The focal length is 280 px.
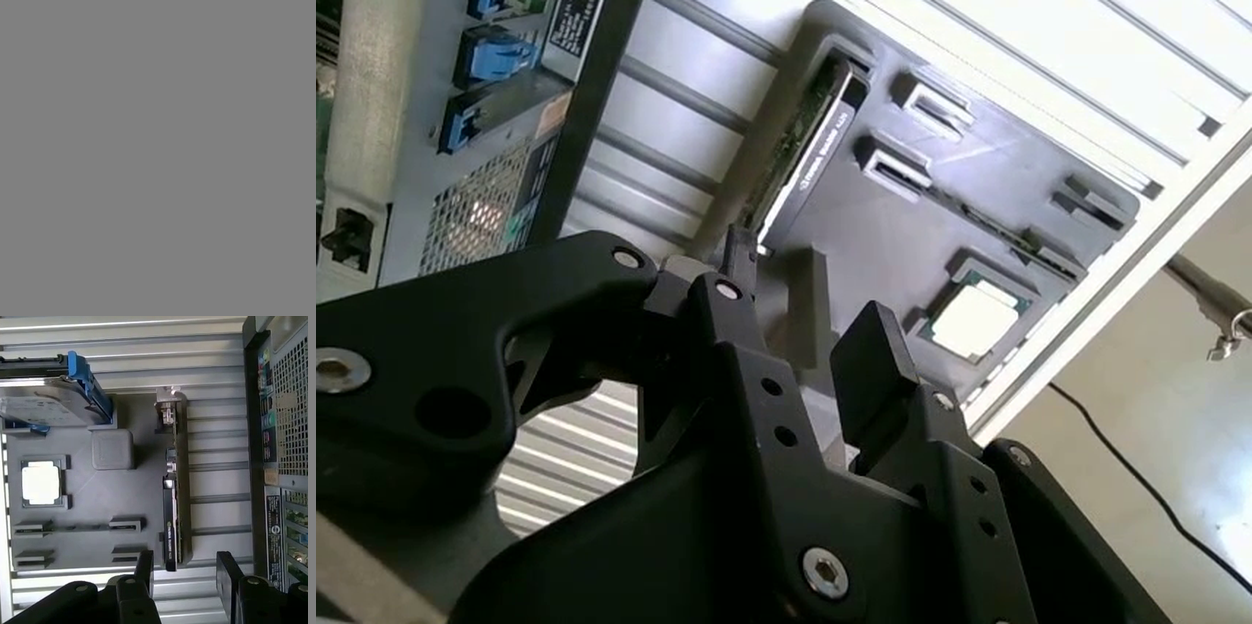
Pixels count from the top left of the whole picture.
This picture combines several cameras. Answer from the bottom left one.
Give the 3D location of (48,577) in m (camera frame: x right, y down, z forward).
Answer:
(-0.130, 0.132, 0.350)

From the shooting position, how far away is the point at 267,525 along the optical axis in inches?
12.73

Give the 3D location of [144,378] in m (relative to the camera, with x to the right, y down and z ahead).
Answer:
(-0.012, -0.111, 0.345)

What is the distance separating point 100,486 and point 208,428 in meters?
0.15

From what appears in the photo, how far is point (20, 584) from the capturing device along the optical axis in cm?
35.2

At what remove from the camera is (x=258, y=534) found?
0.33 m

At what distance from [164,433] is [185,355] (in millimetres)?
100

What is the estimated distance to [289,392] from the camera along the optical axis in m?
0.25

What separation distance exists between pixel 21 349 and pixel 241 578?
1.190 ft

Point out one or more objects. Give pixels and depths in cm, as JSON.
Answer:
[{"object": "square silver processor chip", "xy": [44, 482], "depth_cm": 32.7}, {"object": "gpu", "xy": [176, 485], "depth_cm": 26.8}, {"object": "grey moulded holder tray", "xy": [124, 512], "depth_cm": 34.0}, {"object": "ribbed aluminium table", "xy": [122, 326], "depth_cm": 34.6}]

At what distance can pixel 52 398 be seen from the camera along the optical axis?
0.742ft

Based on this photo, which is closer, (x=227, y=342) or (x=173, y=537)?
(x=173, y=537)

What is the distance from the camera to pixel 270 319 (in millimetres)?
260

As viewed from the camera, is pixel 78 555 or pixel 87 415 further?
pixel 78 555

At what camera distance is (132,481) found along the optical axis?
0.34 meters

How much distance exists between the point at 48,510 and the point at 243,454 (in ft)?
0.80

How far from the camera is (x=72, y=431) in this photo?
1.115 ft

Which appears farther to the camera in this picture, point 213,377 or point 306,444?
point 213,377
